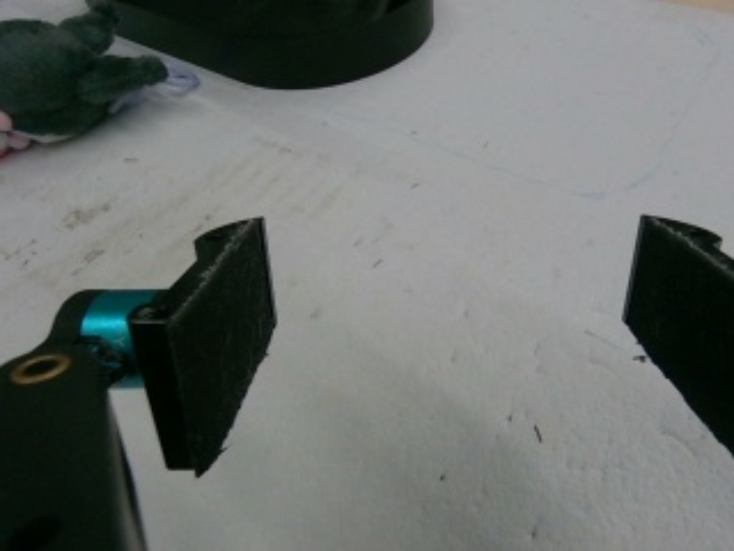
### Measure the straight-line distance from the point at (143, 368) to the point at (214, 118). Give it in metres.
Somewhere around 0.244 m.

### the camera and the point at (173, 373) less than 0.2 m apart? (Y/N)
Y.

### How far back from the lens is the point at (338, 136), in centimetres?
I'd estimate 26.1 cm.

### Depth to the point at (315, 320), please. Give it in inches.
About 7.4 in.

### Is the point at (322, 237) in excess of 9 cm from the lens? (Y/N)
Y.

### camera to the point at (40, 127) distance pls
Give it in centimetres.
27.3 cm from the camera.

